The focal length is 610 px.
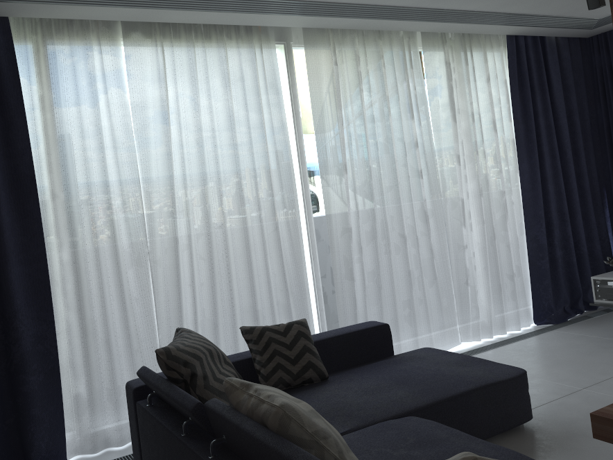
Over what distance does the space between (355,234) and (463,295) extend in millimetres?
1149

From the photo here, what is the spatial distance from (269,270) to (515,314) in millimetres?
2344

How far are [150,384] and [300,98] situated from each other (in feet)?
8.22

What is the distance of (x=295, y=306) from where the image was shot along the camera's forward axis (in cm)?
435

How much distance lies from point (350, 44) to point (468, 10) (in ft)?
2.89

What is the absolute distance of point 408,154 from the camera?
4.83m

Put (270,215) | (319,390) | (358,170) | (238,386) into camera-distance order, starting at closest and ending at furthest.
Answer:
(238,386), (319,390), (270,215), (358,170)

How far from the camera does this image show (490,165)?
17.3 ft

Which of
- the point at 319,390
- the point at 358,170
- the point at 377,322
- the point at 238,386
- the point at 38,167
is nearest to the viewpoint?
the point at 238,386

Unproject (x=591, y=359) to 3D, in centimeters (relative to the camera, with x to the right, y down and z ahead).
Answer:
(196, 89, 436)

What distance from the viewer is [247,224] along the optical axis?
4.12 m

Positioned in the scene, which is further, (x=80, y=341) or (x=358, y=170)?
(x=358, y=170)

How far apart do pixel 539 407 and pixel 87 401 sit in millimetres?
2602

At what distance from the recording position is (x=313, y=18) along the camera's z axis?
409 cm

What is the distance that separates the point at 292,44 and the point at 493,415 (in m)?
2.87

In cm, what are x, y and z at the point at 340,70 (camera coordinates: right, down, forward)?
(26, -119, 450)

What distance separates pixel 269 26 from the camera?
414 centimetres

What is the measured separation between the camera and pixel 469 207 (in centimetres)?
509

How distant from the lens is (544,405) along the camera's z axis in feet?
11.8

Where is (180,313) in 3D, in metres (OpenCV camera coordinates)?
(-0.79, 0.52, 3.86)

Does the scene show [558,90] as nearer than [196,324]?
No

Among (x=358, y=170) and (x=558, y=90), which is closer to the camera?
(x=358, y=170)

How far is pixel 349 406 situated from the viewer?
297cm
